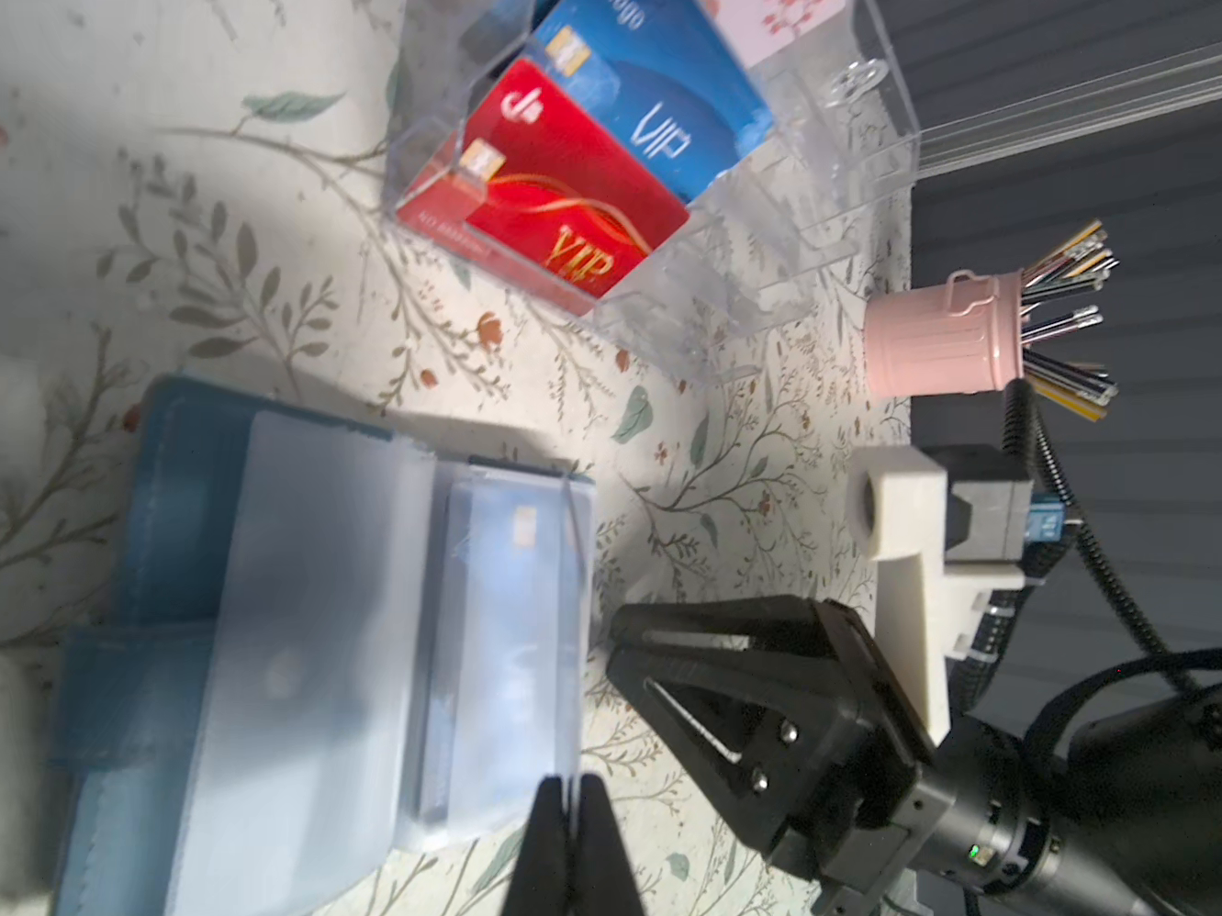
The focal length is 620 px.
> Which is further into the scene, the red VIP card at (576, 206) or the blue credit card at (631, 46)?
The red VIP card is further.
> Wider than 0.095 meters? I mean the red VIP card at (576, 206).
no
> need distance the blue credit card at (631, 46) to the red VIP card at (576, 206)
4.3 centimeters or so.
